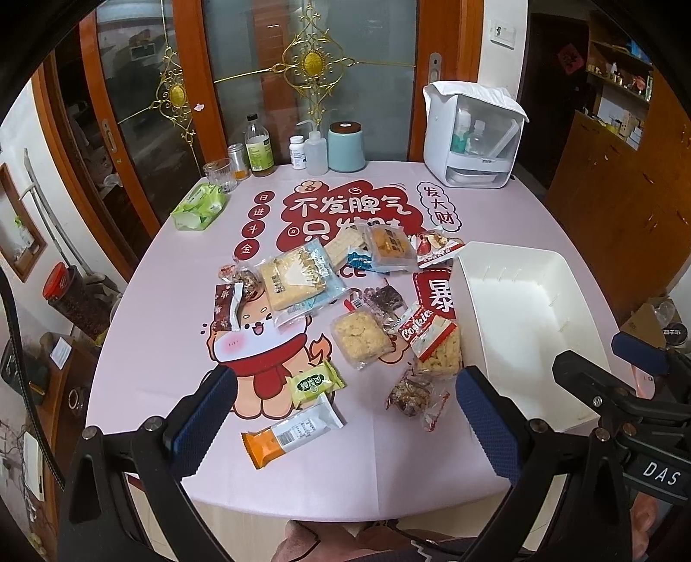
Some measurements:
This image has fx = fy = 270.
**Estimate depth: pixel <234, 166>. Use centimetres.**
Roughly 70 cm.

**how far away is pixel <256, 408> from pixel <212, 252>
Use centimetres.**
Close to 36 cm.

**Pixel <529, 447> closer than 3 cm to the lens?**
No.

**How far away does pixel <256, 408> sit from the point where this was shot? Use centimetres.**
Roughly 34 cm.

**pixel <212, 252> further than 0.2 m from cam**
Yes.

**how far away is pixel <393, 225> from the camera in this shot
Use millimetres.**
I'd estimate 572 mm.

